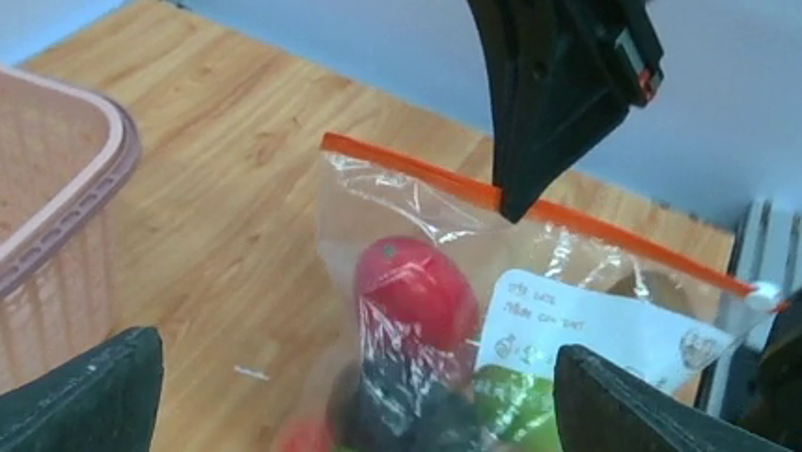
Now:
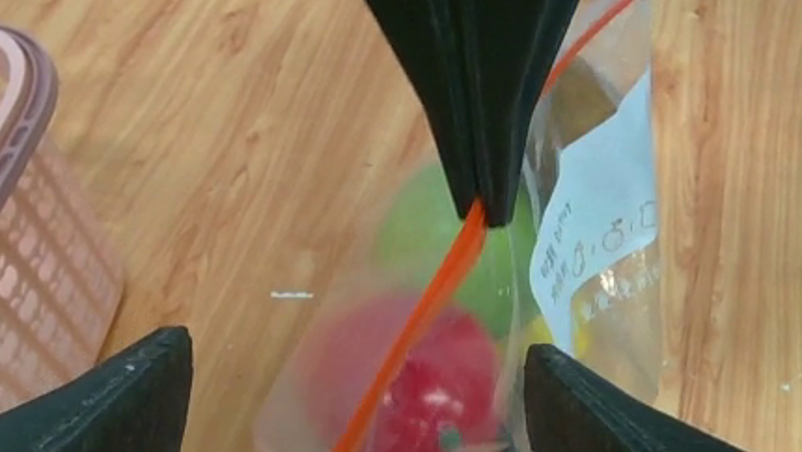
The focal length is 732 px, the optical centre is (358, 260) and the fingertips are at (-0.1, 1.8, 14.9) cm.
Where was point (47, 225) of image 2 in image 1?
[88, 256]
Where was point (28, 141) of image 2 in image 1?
[111, 190]
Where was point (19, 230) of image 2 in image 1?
[71, 253]
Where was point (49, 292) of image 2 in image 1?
[69, 309]
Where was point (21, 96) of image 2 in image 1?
[114, 155]
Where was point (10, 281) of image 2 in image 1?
[49, 289]
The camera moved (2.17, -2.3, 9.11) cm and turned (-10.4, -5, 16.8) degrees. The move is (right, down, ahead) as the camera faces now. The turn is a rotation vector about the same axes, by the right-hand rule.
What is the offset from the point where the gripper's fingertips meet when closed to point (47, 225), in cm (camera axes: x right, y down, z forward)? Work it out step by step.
In image 1: (88, 256)
Lens distortion: small
Corrected for the turn = (88, 256) rotated by (10.4, 5, -16.8) degrees = (147, 194)
Parallax in x = 147 - 47 = 100 px
Pixels from centre = 147 - 358 = -211 px
Depth = (focal length · move right - pixels from centre · move ahead) / parallax = (732 · 2.17 - (-211) · 9.11) / 100 = (1588.44 - (-1922.21)) / 100 = 3510.65 / 100 = 35.1 cm
Right of the camera = (x - centre x) · depth / focal length = (47 - 358) · 35.1 / 732 = -14.9 cm
Down from the camera = (y - centre y) · depth / focal length = (225 - 260) · 35.1 / 732 = -1.7 cm
Offset = (right, down, depth) - fingertips = (-14.9, -1.7, 35.1) - (-0.1, 1.8, 14.9) = (-14.8, -3.5, 20.2) cm
Would the fingertips close on that exact spot? no
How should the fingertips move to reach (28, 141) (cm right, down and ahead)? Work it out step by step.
In image 1: (111, 190)
Lens distortion: small
Corrected for the turn = (111, 190) rotated by (10.4, 5, -16.8) degrees = (145, 124)
Parallax in x = 145 - 28 = 117 px
Pixels from centre = 145 - 358 = -213 px
Depth = (focal length · move right - pixels from centre · move ahead) / parallax = (732 · 2.17 - (-213) · 9.11) / 117 = (1588.44 - (-1940.43)) / 117 = 3528.87 / 117 = 30.2 cm
Right of the camera = (x - centre x) · depth / focal length = (28 - 358) · 30.2 / 732 = -13.6 cm
Down from the camera = (y - centre y) · depth / focal length = (141 - 260) · 30.2 / 732 = -4.9 cm
Offset = (right, down, depth) - fingertips = (-13.6, -4.9, 30.2) - (-0.1, 1.8, 14.9) = (-13.5, -6.7, 15.3) cm
Would the fingertips close on that exact spot? no
